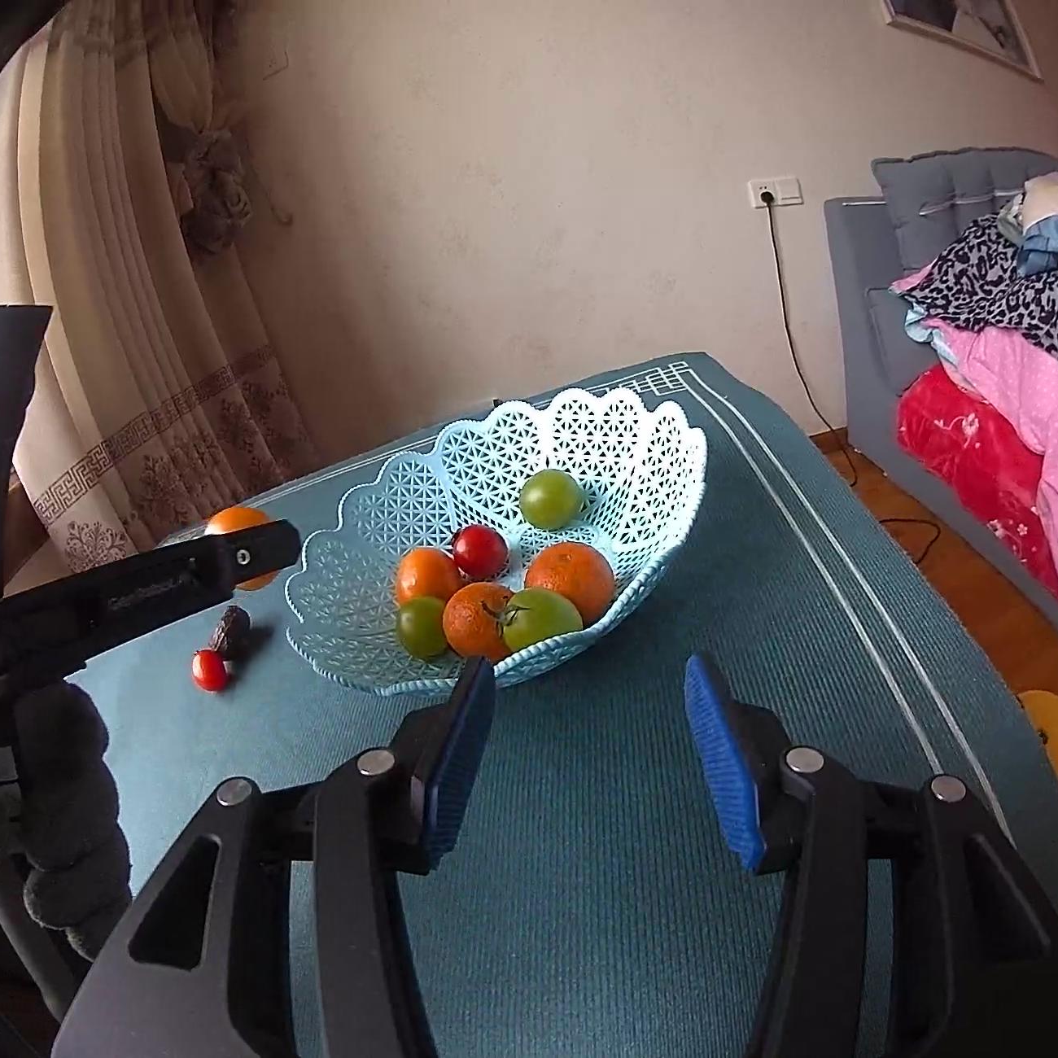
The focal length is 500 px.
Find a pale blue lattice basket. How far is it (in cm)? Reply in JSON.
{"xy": [637, 465], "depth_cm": 26.9}
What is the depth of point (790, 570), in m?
0.222
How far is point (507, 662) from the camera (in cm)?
14.7
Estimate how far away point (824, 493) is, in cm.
26.0
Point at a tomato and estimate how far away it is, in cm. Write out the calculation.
Position in the image: (479, 548)
Opposite edges: (459, 531), (499, 571)
Apparent span = √((499 − 459)² + (571 − 531)²) = 57 px
True span ≈ 3.0 cm
Depth = focal length × true span / apparent span = 500 × 3.0 / 57 = 26.3 cm
